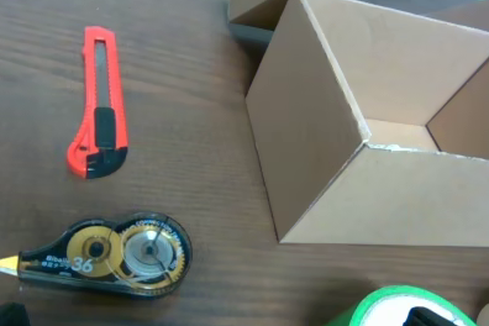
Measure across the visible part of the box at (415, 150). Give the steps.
Actual size ≈ 16.8 cm
Edge pixels: (413, 243), (418, 16)
Apparent size = √((418 - 413)² + (243 - 16)²) = 227 px
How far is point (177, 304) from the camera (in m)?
0.24
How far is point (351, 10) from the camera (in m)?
0.28
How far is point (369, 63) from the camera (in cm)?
33.1
